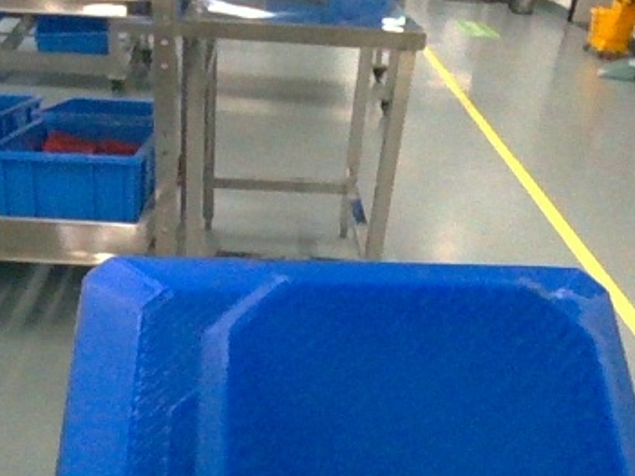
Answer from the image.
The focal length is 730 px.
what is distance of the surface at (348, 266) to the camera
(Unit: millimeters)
68 mm

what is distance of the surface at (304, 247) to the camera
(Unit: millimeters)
2465 mm

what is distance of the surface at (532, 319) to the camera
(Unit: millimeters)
67 mm

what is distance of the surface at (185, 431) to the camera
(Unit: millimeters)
64 mm

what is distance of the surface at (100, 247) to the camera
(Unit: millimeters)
1642 mm

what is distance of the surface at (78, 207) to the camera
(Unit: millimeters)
1641 mm

